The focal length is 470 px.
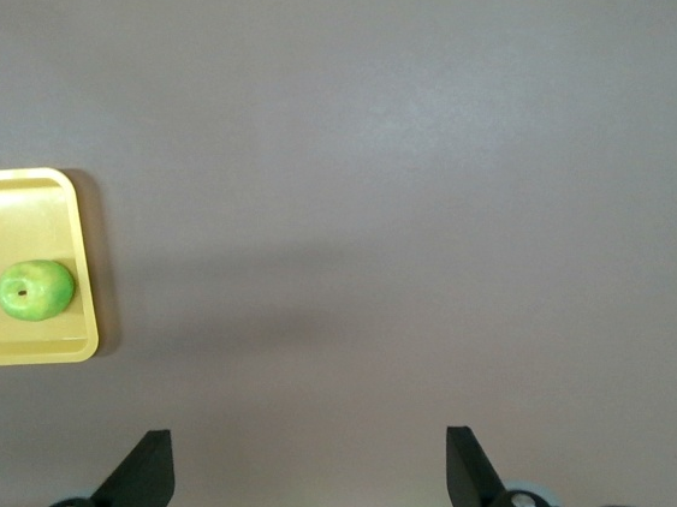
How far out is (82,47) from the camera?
59.7 cm

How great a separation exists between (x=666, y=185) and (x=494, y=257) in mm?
234

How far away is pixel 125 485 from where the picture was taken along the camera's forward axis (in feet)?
0.375

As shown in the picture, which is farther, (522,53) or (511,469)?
(511,469)

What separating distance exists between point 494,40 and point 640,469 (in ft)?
2.073

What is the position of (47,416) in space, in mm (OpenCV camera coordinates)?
(-436, 245, 686)

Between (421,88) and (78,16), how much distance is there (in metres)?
0.441

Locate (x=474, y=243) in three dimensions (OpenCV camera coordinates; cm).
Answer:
(18.0, -1.3, 61.6)

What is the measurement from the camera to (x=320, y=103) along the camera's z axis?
595 millimetres

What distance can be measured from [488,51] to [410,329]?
1.215 ft

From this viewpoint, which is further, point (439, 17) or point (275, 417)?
point (275, 417)

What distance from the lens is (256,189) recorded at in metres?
0.617

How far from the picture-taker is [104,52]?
0.597 meters

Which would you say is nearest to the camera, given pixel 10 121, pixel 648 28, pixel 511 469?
pixel 648 28

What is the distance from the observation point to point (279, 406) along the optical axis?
66.6 centimetres

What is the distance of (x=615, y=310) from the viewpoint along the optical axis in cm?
62.2

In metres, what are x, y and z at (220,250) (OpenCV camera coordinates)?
(-0.160, -0.004, 0.632)

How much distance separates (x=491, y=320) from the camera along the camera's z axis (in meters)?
0.632

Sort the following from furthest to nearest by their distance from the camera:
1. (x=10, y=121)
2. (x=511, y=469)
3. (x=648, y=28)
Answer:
(x=511, y=469) → (x=10, y=121) → (x=648, y=28)

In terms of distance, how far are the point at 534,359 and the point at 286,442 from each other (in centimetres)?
37.4

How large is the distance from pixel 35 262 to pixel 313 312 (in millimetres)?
369

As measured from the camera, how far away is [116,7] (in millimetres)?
588
